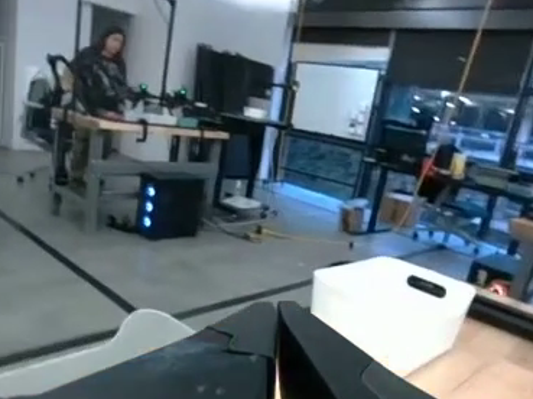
From the jaws, how far left or right is the white bin @ column 402, row 323? No need to be exact. Answer in a sentence. The sideways correction needed to align the end effector with the white bin @ column 402, row 323 is 16 centimeters to the right.
Report the depth value at the white bin @ column 402, row 323. No need to be exact. Answer in a sentence. Seen from the camera, the white bin @ column 402, row 323 lies at a depth of 48 centimeters.
